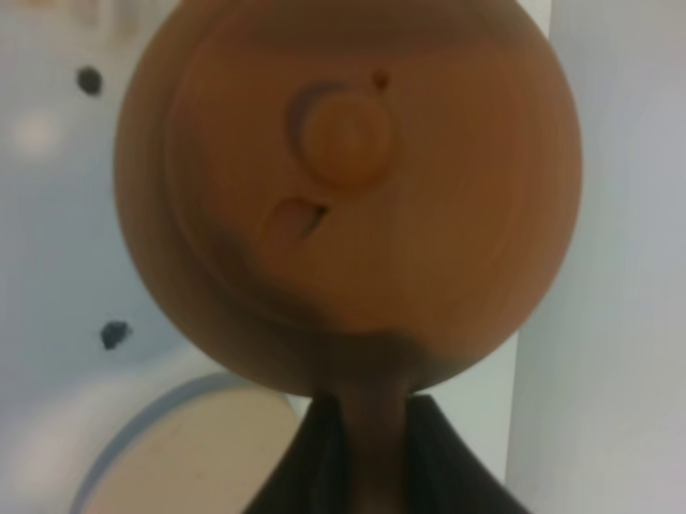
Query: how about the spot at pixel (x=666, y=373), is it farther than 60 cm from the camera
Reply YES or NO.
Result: NO
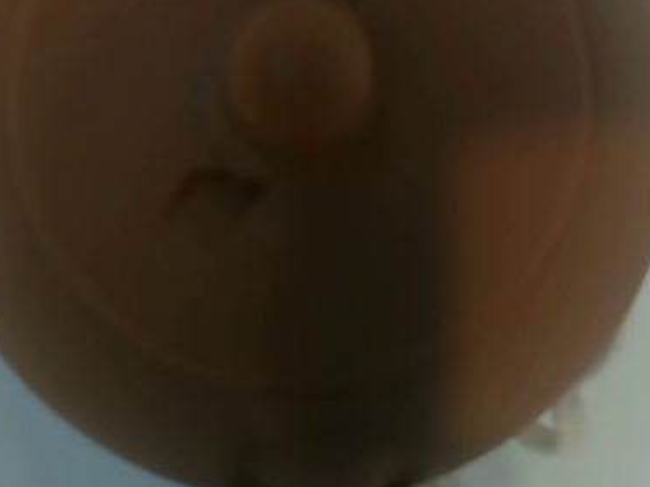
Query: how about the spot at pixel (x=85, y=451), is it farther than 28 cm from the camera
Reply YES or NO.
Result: NO
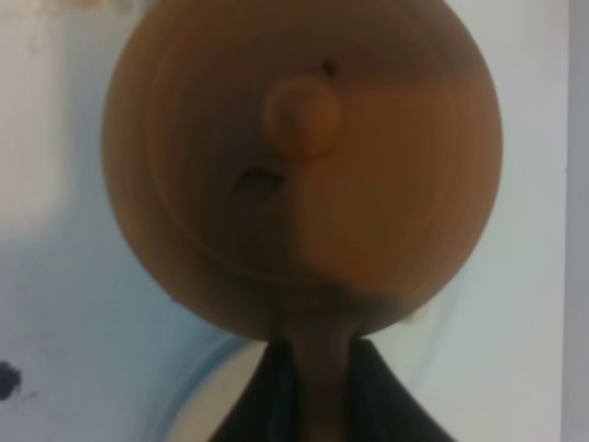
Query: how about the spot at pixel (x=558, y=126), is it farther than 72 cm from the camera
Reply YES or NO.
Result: NO
